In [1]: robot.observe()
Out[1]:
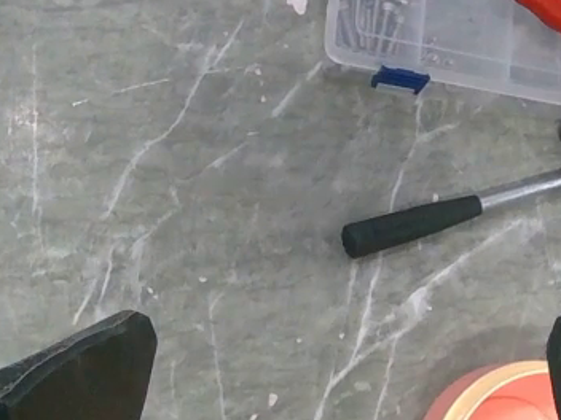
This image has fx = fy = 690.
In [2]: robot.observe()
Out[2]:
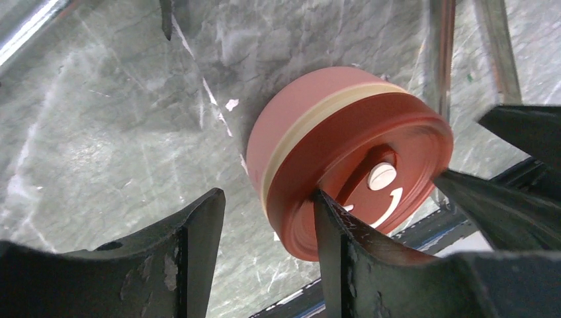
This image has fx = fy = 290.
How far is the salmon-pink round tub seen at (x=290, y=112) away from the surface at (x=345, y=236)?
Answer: Approximately 8.2 cm
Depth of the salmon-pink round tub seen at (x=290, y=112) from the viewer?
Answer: Approximately 15.0 cm
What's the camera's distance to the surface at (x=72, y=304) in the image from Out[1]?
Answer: Approximately 35.6 cm
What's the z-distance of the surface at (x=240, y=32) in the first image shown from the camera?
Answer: Approximately 39.6 cm
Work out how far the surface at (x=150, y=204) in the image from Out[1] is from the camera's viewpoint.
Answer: Approximately 37.0 cm
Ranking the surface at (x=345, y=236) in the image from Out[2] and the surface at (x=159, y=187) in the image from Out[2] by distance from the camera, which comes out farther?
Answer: The surface at (x=159, y=187) in the image from Out[2]
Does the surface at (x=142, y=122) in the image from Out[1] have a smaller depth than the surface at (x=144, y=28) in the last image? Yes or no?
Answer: No
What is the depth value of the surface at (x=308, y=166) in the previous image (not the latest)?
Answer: Approximately 38.4 cm
